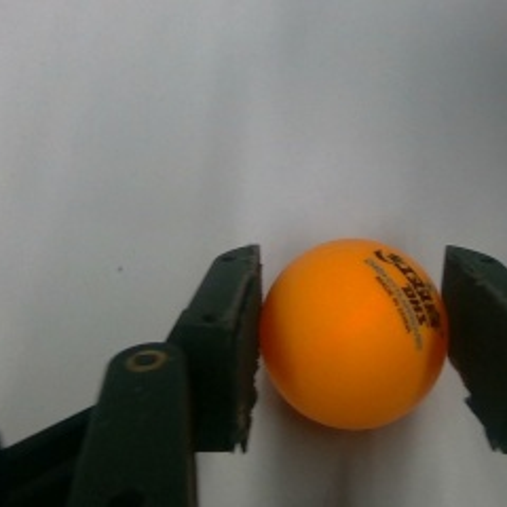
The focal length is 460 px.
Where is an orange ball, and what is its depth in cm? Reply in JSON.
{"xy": [353, 315], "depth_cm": 7.5}
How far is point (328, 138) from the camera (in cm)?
14.1
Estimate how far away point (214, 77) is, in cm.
14.8
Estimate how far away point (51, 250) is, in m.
0.132
